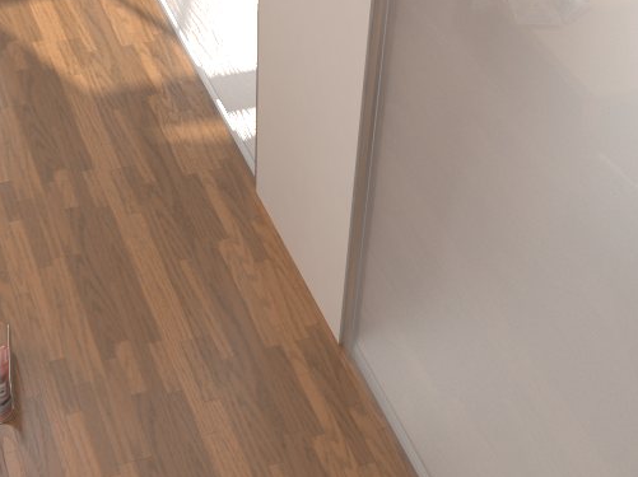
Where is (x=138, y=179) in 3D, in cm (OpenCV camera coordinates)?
(-59, -19, 367)

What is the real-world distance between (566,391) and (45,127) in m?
2.37

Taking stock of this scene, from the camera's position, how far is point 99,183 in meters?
3.65

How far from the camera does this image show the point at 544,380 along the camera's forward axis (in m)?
2.11

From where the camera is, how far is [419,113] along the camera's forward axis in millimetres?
2382

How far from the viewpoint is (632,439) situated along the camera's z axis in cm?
186

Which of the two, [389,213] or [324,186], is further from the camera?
[324,186]

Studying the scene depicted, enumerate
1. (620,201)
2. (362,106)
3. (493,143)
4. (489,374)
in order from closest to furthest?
(620,201), (493,143), (489,374), (362,106)

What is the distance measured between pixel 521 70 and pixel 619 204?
0.33 m

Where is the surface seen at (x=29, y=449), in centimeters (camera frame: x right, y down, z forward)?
(-74, 54, 286)

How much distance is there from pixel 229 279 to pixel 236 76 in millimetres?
709

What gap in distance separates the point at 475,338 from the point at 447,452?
16.0 inches

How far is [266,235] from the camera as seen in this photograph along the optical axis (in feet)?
11.5

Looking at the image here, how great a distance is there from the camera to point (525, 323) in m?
2.13

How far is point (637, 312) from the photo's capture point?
1.77 metres

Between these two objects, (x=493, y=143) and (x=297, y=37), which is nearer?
(x=493, y=143)

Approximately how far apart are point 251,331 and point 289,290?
199mm

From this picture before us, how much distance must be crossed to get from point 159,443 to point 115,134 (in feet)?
4.35

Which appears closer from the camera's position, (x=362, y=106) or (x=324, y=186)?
(x=362, y=106)

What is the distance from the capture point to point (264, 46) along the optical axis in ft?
10.6

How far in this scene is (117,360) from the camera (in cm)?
310

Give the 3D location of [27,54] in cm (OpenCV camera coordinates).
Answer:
(-107, -68, 417)

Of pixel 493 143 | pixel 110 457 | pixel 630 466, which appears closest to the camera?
pixel 630 466
